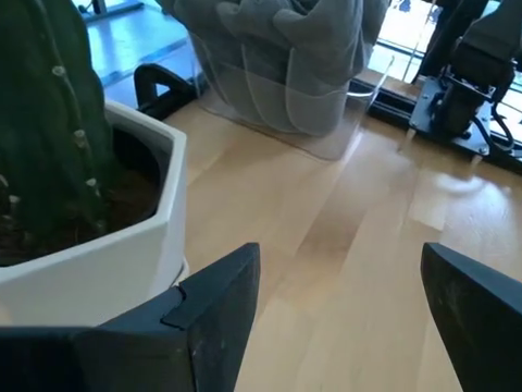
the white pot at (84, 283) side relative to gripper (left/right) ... Left
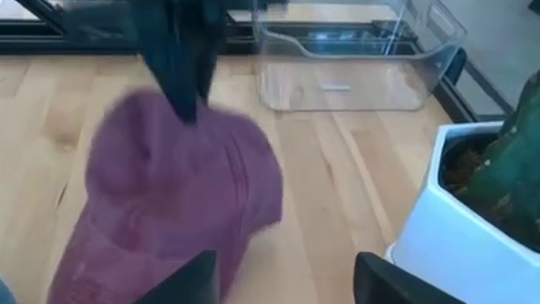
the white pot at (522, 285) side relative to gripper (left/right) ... Right
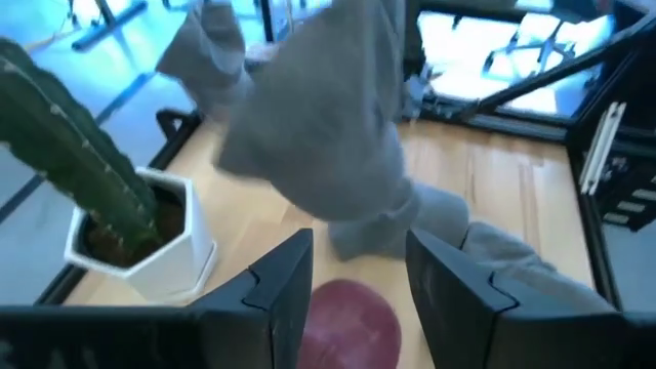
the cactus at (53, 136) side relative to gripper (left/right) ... Left
